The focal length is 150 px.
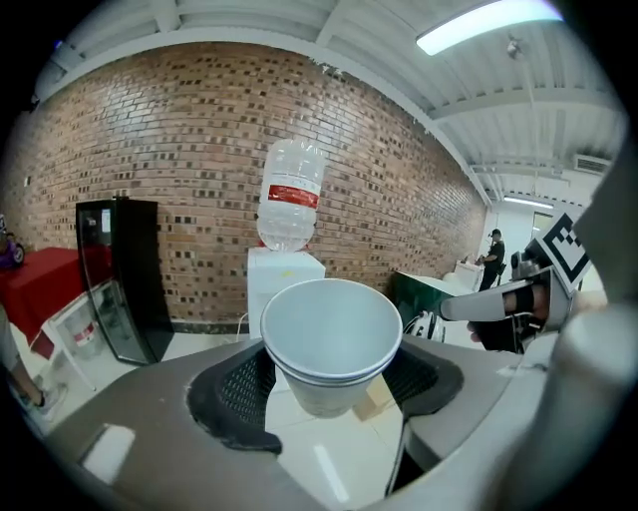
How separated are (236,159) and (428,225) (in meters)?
2.09

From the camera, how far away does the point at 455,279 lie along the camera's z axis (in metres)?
2.07

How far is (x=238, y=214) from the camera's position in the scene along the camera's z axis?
0.89 metres

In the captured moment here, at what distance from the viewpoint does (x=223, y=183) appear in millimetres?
799

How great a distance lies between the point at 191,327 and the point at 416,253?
2427 millimetres

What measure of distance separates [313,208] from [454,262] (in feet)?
10.23

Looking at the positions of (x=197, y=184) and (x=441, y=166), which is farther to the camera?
(x=441, y=166)

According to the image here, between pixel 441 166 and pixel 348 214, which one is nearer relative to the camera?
pixel 348 214

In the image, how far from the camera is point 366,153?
42.69 inches

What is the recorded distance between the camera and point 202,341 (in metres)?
0.90

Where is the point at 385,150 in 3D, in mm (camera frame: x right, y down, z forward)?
(580, -976, 1138)

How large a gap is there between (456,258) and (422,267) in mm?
1292

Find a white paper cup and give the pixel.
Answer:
(332,339)

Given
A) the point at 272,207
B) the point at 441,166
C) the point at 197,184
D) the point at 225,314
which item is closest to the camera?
the point at 272,207

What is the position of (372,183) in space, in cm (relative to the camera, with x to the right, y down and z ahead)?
(44.0, -64.3, 118.7)

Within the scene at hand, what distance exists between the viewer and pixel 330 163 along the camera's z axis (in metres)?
1.01

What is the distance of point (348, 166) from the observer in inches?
42.02

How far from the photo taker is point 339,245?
1.24 m

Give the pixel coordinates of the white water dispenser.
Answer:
(283,285)
